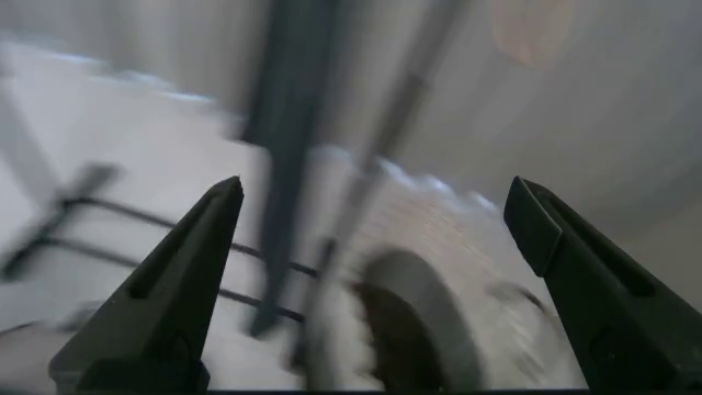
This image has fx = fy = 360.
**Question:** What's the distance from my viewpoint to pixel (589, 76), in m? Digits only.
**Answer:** 0.961

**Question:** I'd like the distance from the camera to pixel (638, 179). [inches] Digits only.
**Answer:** 46.4

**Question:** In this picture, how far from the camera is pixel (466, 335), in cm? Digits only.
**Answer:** 77.1

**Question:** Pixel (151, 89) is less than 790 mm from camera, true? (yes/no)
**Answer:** no

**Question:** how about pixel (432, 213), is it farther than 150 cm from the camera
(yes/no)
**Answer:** no

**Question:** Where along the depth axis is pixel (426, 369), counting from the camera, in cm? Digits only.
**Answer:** 87.8

